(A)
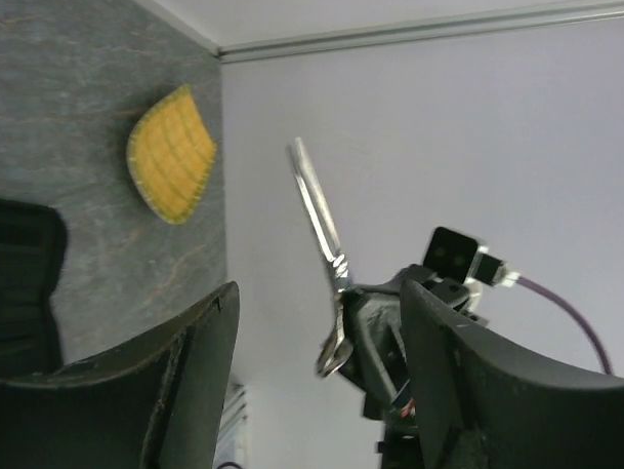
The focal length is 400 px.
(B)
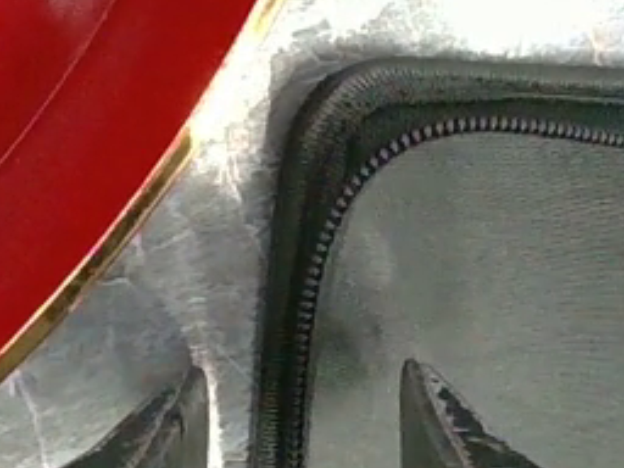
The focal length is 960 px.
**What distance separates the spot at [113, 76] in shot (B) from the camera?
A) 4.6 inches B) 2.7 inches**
A) 4.6 inches

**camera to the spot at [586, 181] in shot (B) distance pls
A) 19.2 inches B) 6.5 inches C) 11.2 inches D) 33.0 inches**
B) 6.5 inches

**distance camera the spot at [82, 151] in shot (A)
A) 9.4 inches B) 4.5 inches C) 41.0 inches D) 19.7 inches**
D) 19.7 inches

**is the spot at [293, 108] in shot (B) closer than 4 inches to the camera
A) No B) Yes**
A) No

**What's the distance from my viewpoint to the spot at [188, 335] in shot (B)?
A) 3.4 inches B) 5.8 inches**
B) 5.8 inches

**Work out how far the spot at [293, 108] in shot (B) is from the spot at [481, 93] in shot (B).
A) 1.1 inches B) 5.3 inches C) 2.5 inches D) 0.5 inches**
A) 1.1 inches

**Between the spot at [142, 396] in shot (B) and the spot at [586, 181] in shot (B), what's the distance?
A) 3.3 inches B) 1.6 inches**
A) 3.3 inches

